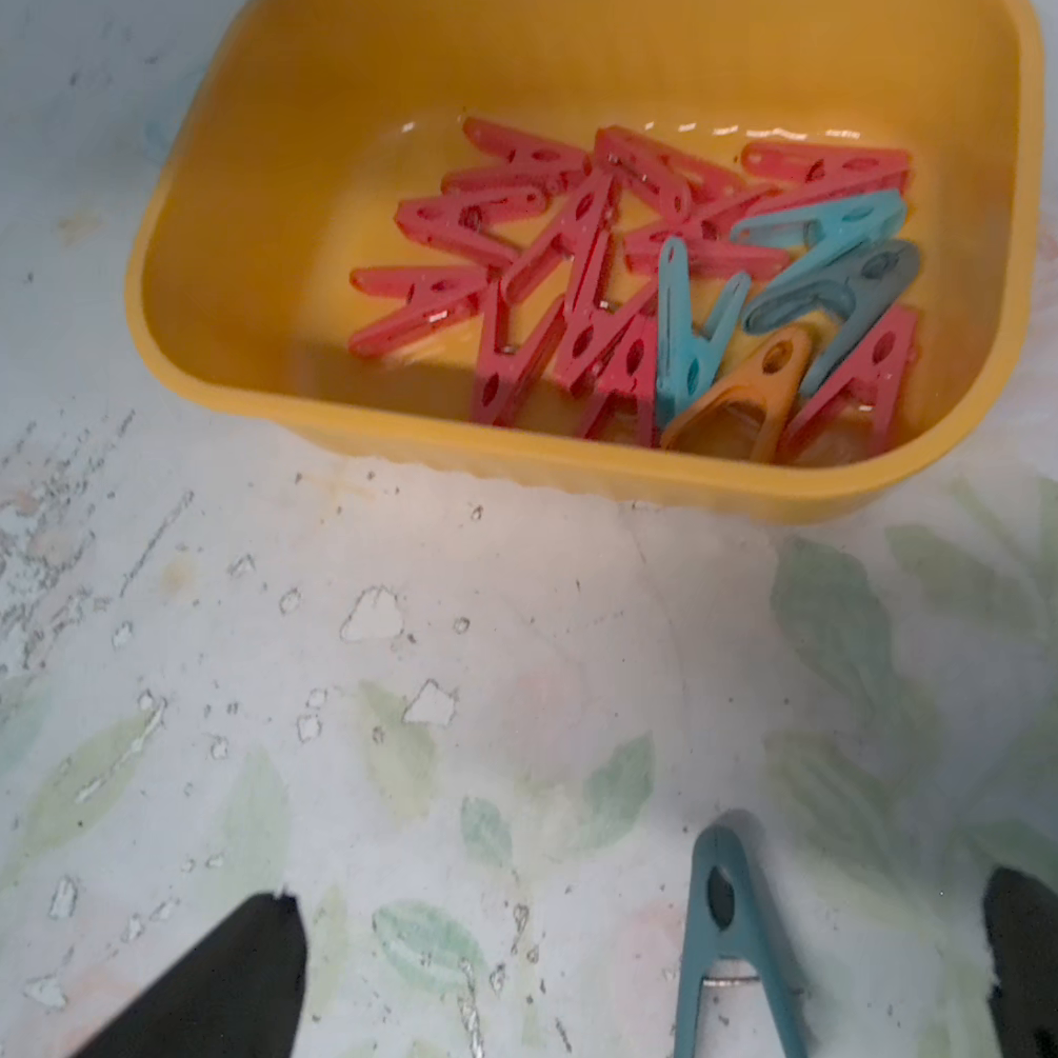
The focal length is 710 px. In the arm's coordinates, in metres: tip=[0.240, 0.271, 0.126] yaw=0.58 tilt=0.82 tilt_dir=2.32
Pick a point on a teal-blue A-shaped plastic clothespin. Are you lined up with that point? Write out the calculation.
Teal-blue A-shaped plastic clothespin: pixel (731, 930)
Spot straight below the gripper: (696, 845)
Offset right in the picture ≈ 0.010 m
Offset up in the picture ≈ -0.018 m
Picture right, in the arm's axes = (cos(yaw), sin(yaw)) = (cos(0.58), sin(0.58)) = (0.836, 0.548)
Picture up, in the arm's axes = (-sin(yaw), cos(yaw)) = (-0.548, 0.836)
Move = offset right × picture right + offset up × picture up = 0.010 × (0.836, 0.548) + (-0.018) × (-0.548, 0.836) = (0.018, -0.010) m
Goal = tip + move = (0.240, 0.271) + (0.018, -0.010) = (0.258, 0.261) m
Distance to move = √(0.018² + (-0.010)²) = 0.021 m
Lined up (within 0.02 m)? 0.021 ≥ 0.02, so no
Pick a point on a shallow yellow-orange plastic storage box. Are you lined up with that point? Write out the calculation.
Shallow yellow-orange plastic storage box: pixel (716, 31)
Spot straight below the gripper: (696, 845)
Offset right in the picture ≈ 0.016 m
Offset up in the picture ≈ 0.239 m
Picture right, in the arm's axes = (cos(yaw), sin(yaw)) = (cos(0.58), sin(0.58)) = (0.836, 0.548)
Picture up, in the arm's axes = (-sin(yaw), cos(yaw)) = (-0.548, 0.836)
Move = offset right × picture right + offset up × picture up = 0.016 × (0.836, 0.548) + 0.239 × (-0.548, 0.836) = (-0.118, 0.209) m
Goal = tip + move = (0.240, 0.271) + (-0.118, 0.209) = (0.122, 0.480) m
Distance to move = √((-0.118)² + 0.209²) = 0.240 m
Lined up (within 0.02 m)? 0.240 ≥ 0.02, so no
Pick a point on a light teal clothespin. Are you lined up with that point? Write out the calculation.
Light teal clothespin: pixel (689, 351)
Spot straight below the gripper: (696, 845)
Offset right in the picture ≈ 0.003 m
Offset up in the picture ≈ 0.137 m
Picture right, in the arm's axes = (cos(yaw), sin(yaw)) = (cos(0.58), sin(0.58)) = (0.836, 0.548)
Picture up, in the arm's axes = (-sin(yaw), cos(yaw)) = (-0.548, 0.836)
Move = offset right × picture right + offset up × picture up = 0.003 × (0.836, 0.548) + 0.137 × (-0.548, 0.836) = (-0.073, 0.116) m
Goal = tip + move = (0.240, 0.271) + (-0.073, 0.116) = (0.167, 0.387) m
Distance to move = √((-0.073)² + 0.116²) = 0.137 m
Lined up (within 0.02 m)? 0.137 ≥ 0.02, so no
